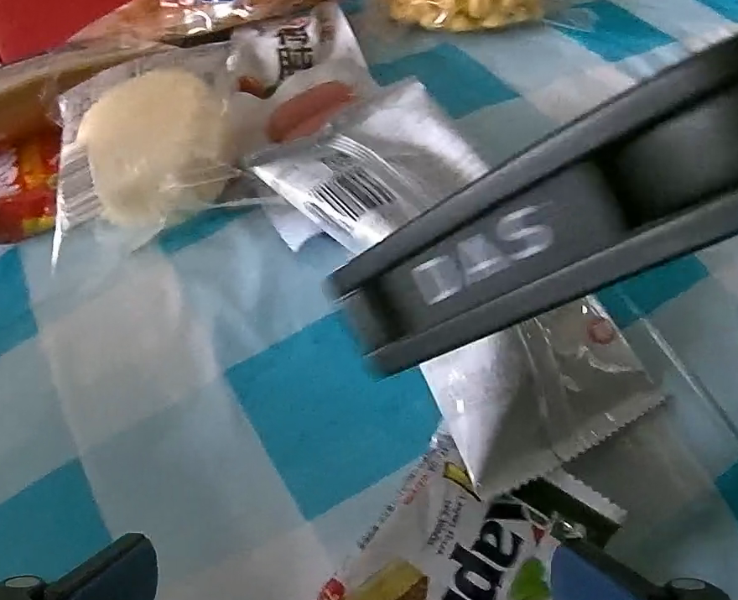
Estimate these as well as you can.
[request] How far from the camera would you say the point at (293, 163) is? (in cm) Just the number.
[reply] 20.0
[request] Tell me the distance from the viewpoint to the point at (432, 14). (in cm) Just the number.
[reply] 27.8
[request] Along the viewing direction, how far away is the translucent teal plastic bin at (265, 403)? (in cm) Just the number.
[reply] not in view
